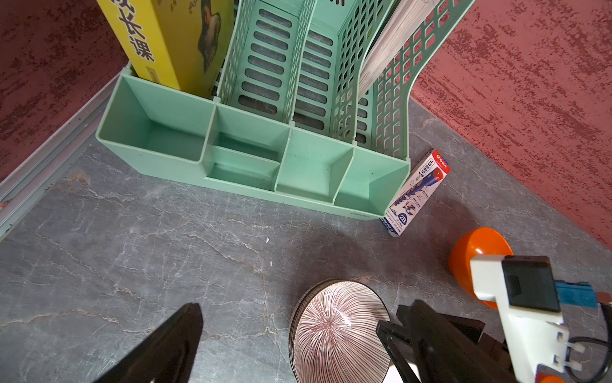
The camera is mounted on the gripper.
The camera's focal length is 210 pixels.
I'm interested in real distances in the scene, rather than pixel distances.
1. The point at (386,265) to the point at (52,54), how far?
0.489 metres
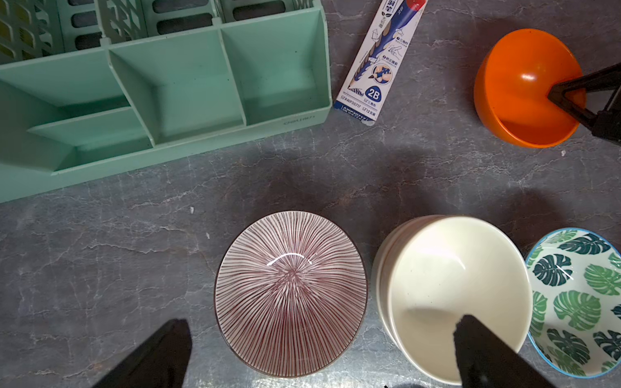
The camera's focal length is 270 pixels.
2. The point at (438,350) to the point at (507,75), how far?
0.277 metres
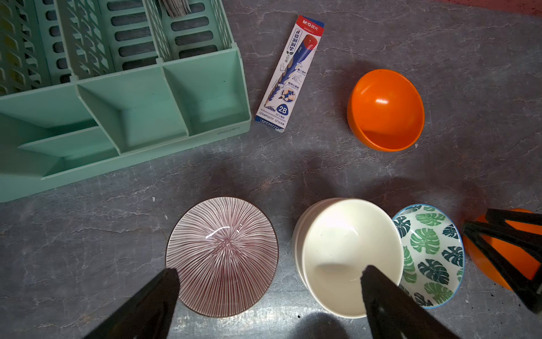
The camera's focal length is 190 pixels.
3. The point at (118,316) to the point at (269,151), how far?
0.243 metres
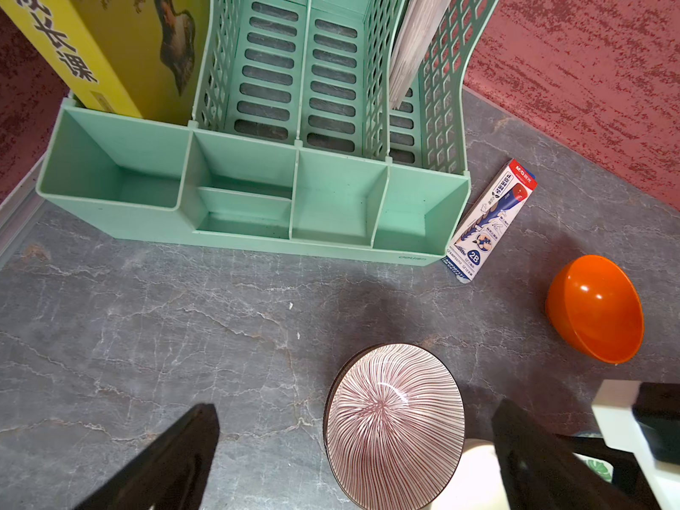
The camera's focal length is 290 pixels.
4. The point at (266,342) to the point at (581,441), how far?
0.285 metres
